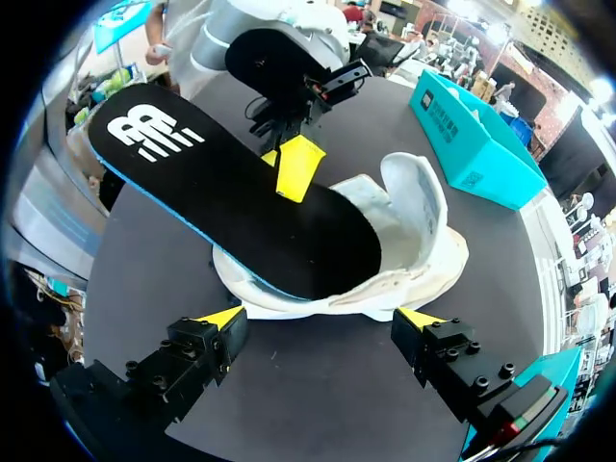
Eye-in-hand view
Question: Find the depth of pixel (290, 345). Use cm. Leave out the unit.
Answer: 19.3

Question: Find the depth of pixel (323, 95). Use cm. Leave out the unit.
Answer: 13.7

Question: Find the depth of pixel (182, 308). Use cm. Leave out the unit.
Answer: 18.8

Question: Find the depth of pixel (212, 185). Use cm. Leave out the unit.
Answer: 9.0

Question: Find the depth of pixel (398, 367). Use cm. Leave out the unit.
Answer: 19.2

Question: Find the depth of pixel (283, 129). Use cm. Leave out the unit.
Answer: 13.5

